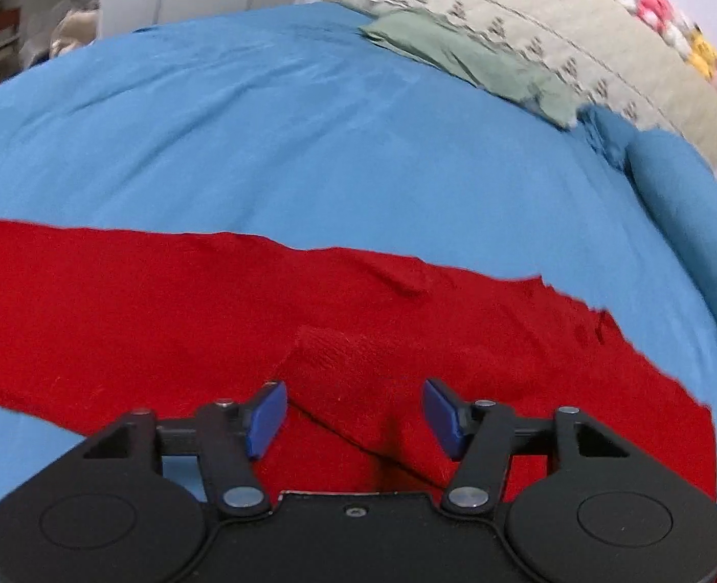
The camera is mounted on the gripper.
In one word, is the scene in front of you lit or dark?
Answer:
Lit
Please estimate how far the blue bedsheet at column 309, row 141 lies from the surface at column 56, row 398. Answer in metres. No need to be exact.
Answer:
0.33 metres
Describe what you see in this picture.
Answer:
A red cloth lies across a blue bedsheet in front of the gripper, with a green cloth, a blue bolster-like cushion and a patterned cream headboard or backrest farther back.
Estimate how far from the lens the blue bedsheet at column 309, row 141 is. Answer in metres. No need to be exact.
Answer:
0.37 metres
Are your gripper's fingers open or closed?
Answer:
Open, with a gap between
